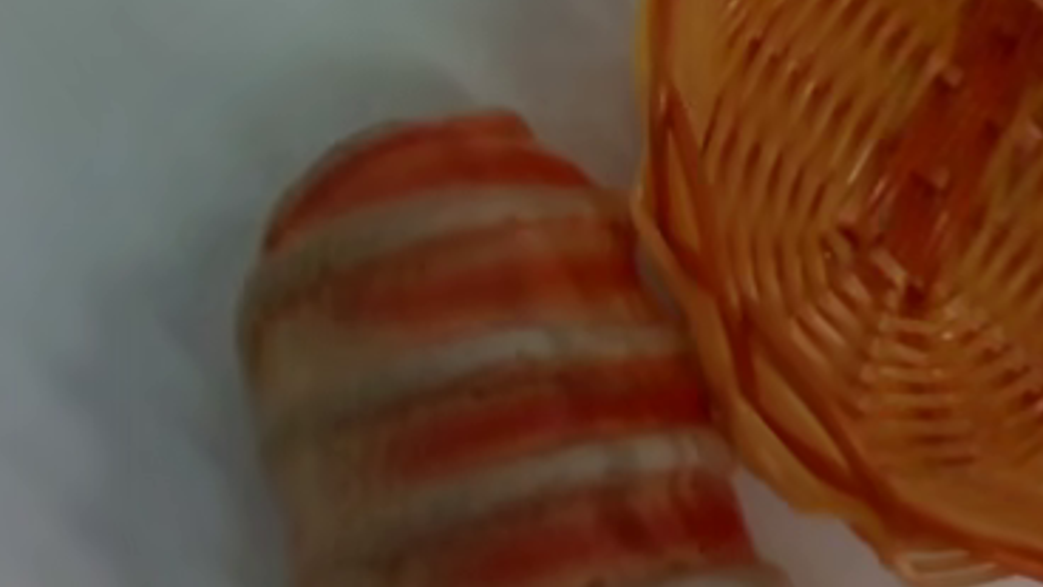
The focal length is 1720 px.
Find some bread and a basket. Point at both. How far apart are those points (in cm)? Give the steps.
Bread: pixel (520, 466), depth ≈ 21.0 cm
Basket: pixel (959, 151), depth ≈ 28.2 cm
Offset in the image plane ≈ 8.7 cm
Depth offset = 28.2 − 21.0 = 7.2 cm
Straight-line distance = √(offset in the image plane² + depth offset²) = √(8.7² + 7.2²) = 11.3 cm
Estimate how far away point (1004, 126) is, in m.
0.29
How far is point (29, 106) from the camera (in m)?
0.25
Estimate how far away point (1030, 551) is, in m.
0.22
